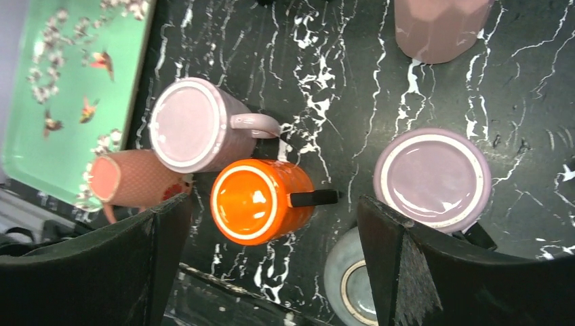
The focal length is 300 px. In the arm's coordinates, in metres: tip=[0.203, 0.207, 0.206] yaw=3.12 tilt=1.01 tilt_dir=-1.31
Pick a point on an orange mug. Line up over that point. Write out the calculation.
Orange mug: at (266, 197)
Spot straight below the gripper: (349, 194)
Gap right in the picture: about -0.058 m
Gap up in the picture: about -0.001 m
Picture right, in the arm's axes = (cos(yaw), sin(yaw)) = (cos(3.12), sin(3.12)) = (-1.000, 0.022)
Picture up, in the arm's axes = (-sin(yaw), cos(yaw)) = (-0.022, -1.000)
Move = gap right * picture right + gap up * picture up = -0.058 * (-1.000, 0.022) + (-0.001) * (-0.022, -1.000) = (0.058, 0.000) m
Target = tip + move = (0.203, 0.207) + (0.058, 0.000) = (0.261, 0.207) m
Length of the move = sqrt(0.058^2 + 0.000^2) = 0.058 m
Lined up before the move (within 0.02 m)? 0.058 >= 0.02, so no
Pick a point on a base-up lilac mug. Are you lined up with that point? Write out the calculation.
Base-up lilac mug: at (206, 128)
Spot straight below the gripper: (349, 194)
Gap right in the picture: about -0.126 m
Gap up in the picture: about 0.067 m
Picture right, in the arm's axes = (cos(yaw), sin(yaw)) = (cos(3.12), sin(3.12)) = (-1.000, 0.022)
Picture up, in the arm's axes = (-sin(yaw), cos(yaw)) = (-0.022, -1.000)
Move = gap right * picture right + gap up * picture up = -0.126 * (-1.000, 0.022) + 0.067 * (-0.022, -1.000) = (0.125, -0.070) m
Target = tip + move = (0.203, 0.207) + (0.125, -0.070) = (0.328, 0.137) m
Length of the move = sqrt(0.125^2 + (-0.070)^2) = 0.143 m
Lined up (within 0.02 m)? 0.143 >= 0.02, so no
